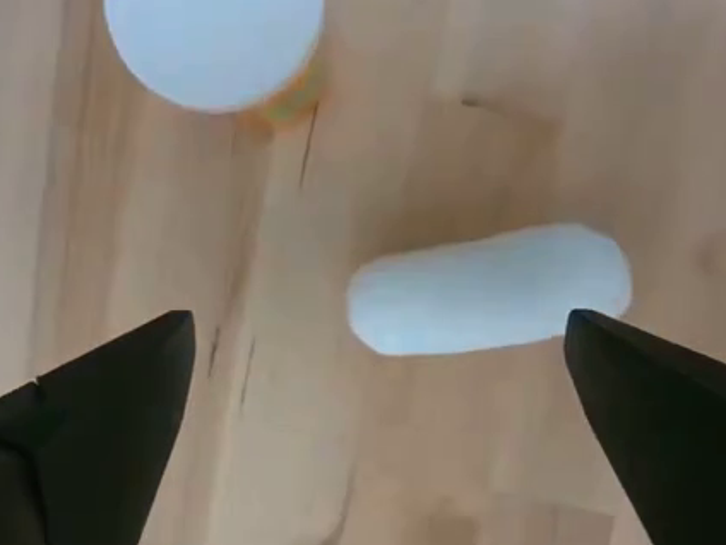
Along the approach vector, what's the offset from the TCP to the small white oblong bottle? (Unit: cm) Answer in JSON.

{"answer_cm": 7.2}

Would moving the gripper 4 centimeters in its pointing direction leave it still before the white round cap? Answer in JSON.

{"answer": true}

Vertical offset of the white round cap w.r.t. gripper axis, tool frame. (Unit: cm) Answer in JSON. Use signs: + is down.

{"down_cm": -6.1}

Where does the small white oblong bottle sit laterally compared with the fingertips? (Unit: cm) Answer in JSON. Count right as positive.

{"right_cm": 3.6}

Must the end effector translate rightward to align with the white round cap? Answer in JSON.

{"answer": false}

